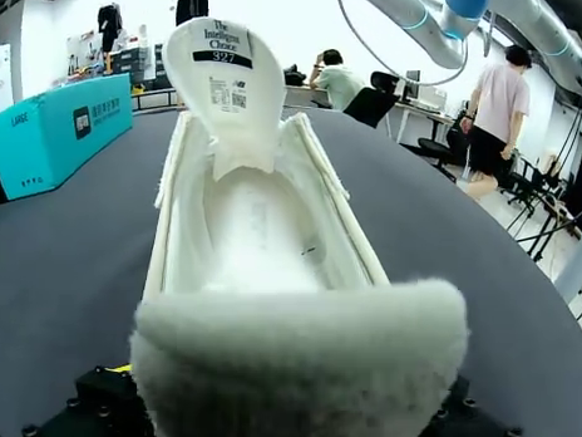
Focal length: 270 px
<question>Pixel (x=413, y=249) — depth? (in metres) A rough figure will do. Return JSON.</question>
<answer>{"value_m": 0.24}</answer>
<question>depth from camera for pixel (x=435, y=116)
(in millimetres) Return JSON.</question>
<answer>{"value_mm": 2729}</answer>
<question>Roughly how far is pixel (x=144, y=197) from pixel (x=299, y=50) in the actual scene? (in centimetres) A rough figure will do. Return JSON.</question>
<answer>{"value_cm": 304}</answer>
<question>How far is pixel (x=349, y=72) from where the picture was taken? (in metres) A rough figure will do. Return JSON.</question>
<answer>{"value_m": 2.12}</answer>
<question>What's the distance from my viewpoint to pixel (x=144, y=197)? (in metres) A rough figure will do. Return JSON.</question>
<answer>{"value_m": 0.27}</answer>
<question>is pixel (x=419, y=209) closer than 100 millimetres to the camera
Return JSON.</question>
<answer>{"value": false}</answer>
